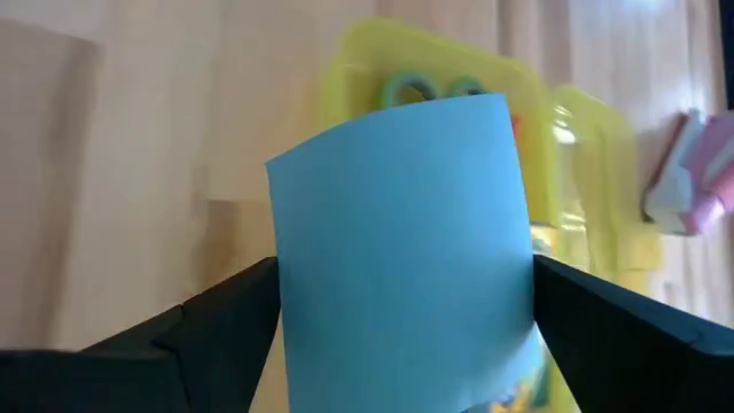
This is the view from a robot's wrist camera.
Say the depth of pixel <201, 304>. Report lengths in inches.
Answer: Pixel <201, 304> sits about 2.9 in away.
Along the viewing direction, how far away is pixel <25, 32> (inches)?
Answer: I'd estimate 5.3 in.
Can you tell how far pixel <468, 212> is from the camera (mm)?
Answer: It's roughly 86 mm from the lens.
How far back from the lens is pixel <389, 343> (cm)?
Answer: Its depth is about 8.4 cm.
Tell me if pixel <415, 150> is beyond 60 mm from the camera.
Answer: Yes.
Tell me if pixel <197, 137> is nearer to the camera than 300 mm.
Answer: Yes.
